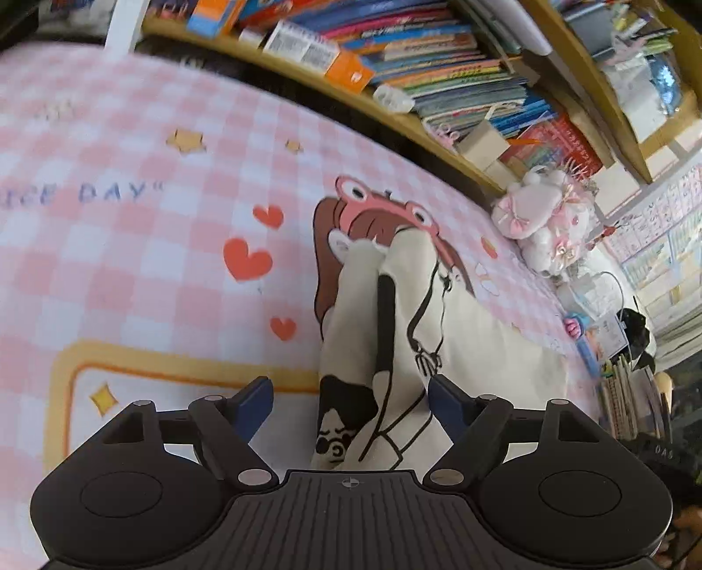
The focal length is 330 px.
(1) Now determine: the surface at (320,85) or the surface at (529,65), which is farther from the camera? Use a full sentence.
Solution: Depth comparison of the surface at (320,85) and the surface at (529,65): the farther is the surface at (529,65).
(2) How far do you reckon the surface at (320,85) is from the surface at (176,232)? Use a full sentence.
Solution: The actual distance between the surface at (320,85) and the surface at (176,232) is close to 0.291 meters.
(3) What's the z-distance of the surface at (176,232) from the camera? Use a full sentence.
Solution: From where the picture was taken, the surface at (176,232) is about 0.177 meters away.
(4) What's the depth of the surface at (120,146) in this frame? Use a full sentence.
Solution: The surface at (120,146) lies at roughly 0.177 meters from the camera.
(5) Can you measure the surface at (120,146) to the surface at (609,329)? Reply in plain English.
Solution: Straight-line distance, the surface at (120,146) to the surface at (609,329): 0.802 meters.
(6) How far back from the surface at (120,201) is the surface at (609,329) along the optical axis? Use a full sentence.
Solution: How much farther the surface at (609,329) is than the surface at (120,201) from the camera: 0.360 meters.
